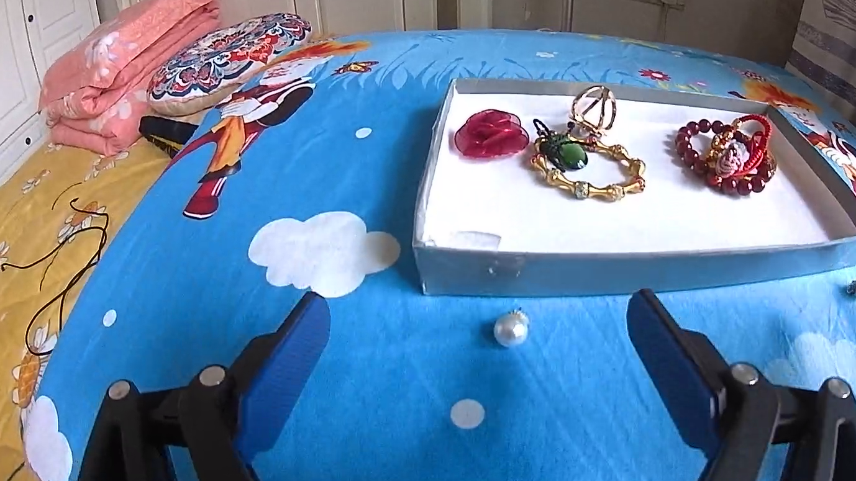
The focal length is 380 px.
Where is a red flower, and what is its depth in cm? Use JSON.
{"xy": [492, 134], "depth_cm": 23.8}
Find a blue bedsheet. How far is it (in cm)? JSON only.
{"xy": [574, 473], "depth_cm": 10.6}
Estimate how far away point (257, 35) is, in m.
0.583
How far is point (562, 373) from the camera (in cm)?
13.9
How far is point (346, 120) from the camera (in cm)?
29.8
